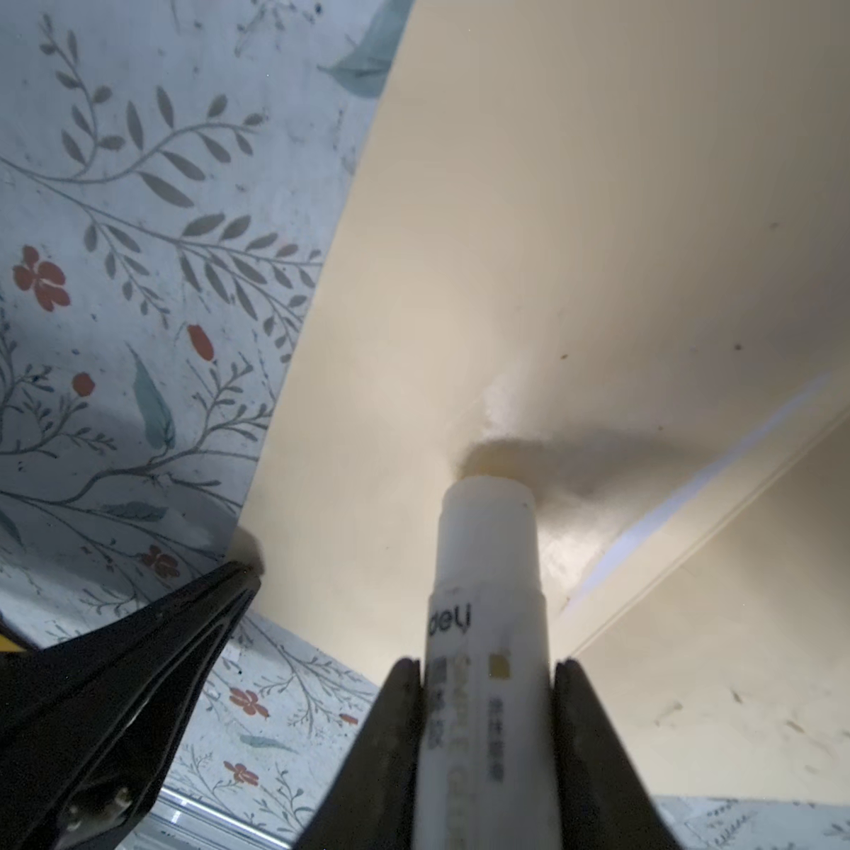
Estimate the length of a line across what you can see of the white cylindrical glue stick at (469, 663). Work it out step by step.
Physical size ≈ 2.2 cm
Edges: (424, 663), (548, 663)
Size in the image = 548 - 424 = 124 px
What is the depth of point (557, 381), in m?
0.109
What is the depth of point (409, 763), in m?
0.069
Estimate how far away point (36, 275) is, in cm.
12.9
